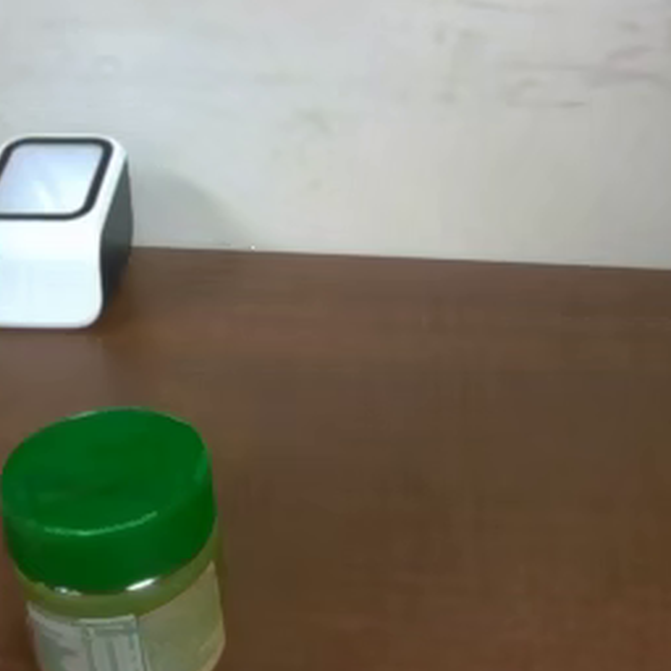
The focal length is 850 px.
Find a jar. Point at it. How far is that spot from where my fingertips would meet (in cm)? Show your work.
Where the fingertips would meet: at (328, 668), depth ≈ 9.5 cm
Jar: at (108, 491), depth ≈ 25.9 cm
Ahead = object depth − fingertip depth = 25.9 − 9.5 = 16.4 cm
Right of the fingertips ≈ -6.7 cm
Down from the fingertips ≈ 0.6 cm
Total distance = √(ahead² + right² + down²) = √(16.4² + (-6.7)² + 0.6²) = 17.7 cm
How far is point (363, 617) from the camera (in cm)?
32.6
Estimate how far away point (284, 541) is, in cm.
36.4
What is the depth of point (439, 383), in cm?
47.5
